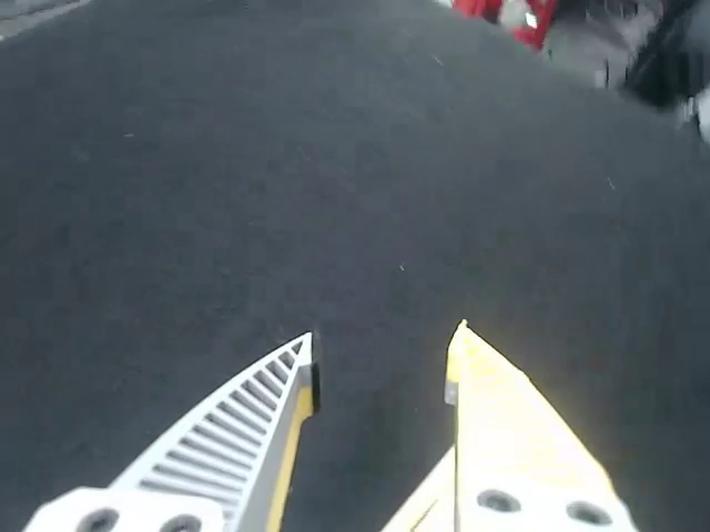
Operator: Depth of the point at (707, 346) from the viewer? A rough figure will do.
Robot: About 18 cm from the camera.
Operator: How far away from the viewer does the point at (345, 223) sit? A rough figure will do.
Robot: Roughly 20 cm.
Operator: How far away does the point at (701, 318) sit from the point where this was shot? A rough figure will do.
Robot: Its depth is about 18 cm.
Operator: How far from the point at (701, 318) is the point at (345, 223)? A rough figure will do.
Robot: roughly 14 cm
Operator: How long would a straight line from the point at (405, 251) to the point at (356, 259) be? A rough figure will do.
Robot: About 2 cm.
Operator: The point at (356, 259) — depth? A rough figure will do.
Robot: The depth is 19 cm.
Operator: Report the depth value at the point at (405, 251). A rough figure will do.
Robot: 19 cm.
